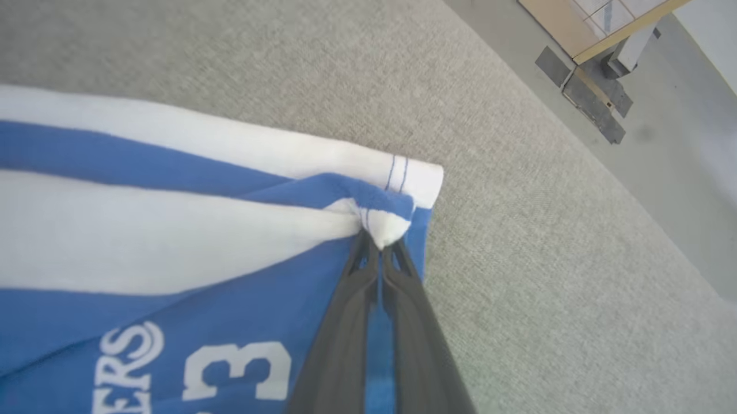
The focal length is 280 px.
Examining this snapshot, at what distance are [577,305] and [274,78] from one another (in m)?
0.171

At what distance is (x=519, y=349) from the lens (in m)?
0.132

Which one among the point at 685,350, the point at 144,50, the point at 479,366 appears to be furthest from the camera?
the point at 685,350

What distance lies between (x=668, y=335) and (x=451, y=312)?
0.142 metres

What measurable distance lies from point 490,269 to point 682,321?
141 mm

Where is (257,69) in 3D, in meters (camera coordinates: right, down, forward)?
(-0.045, -0.054, 0.112)

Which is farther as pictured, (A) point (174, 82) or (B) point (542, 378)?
(B) point (542, 378)

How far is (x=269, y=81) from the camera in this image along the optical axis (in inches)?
4.47

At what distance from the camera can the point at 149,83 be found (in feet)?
0.346

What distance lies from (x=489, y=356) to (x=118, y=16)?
8.27 inches

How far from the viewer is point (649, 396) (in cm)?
15.1

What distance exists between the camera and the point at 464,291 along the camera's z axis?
128 millimetres

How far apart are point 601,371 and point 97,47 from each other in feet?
0.880

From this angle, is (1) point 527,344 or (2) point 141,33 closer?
(2) point 141,33

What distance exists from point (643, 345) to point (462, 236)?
0.407 feet

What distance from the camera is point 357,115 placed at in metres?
0.119

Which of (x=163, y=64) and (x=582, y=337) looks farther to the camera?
(x=582, y=337)

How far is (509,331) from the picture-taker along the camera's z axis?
0.431 feet

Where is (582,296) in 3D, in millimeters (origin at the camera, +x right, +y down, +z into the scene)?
(103, 44, 136)

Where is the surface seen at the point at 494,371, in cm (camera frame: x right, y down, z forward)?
(5.7, 7.6, 12.9)

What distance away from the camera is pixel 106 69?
10.2 cm

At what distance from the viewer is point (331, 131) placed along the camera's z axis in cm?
12.0

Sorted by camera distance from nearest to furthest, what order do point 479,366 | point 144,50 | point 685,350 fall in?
point 144,50 → point 479,366 → point 685,350
